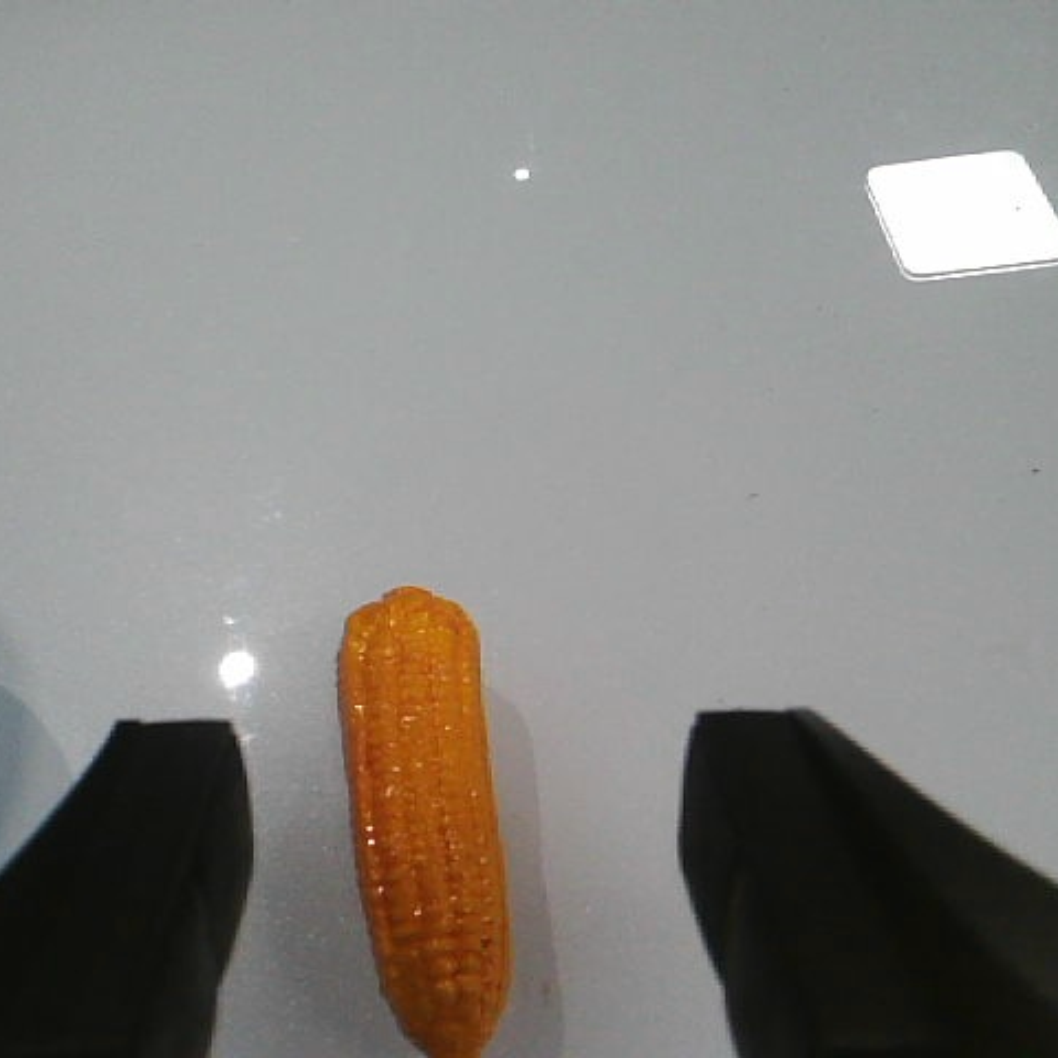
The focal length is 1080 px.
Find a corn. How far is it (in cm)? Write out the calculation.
Pixel: (408, 662)
Opposite edges: (355, 831), (493, 816)
Apparent span = √((493 - 355)² + (831 - 816)²) = 139 px
Physical span ≈ 3.9 cm
Depth = focal length × physical span / apparent span = 1080 × 3.9 / 139 = 30.3 cm
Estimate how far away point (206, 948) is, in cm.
9.6
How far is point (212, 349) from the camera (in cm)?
47.7
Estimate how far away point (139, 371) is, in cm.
47.3
